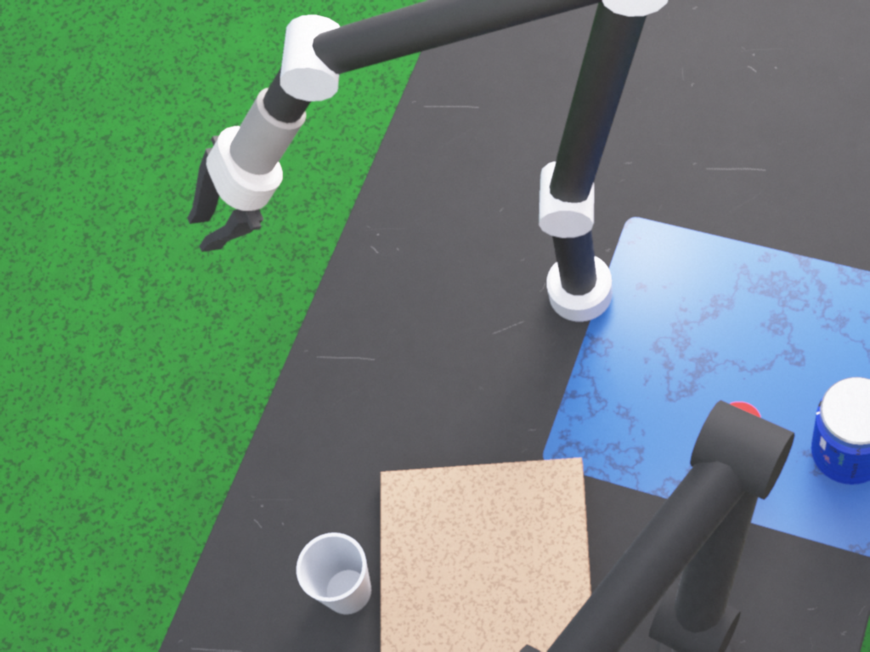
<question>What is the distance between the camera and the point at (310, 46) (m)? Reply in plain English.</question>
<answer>The distance between the camera and the point at (310, 46) comes out to 1.36 m.</answer>
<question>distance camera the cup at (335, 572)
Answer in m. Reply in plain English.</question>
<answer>The distance between the lens and the cup at (335, 572) is 1.56 m.</answer>
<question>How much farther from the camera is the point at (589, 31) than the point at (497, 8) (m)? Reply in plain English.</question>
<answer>Measured from the camera, the point at (589, 31) sits behind the point at (497, 8) by 0.58 m.</answer>
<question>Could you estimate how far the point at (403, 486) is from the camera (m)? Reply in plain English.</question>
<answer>From the viewpoint of this photo, the point at (403, 486) is 1.58 m away.</answer>
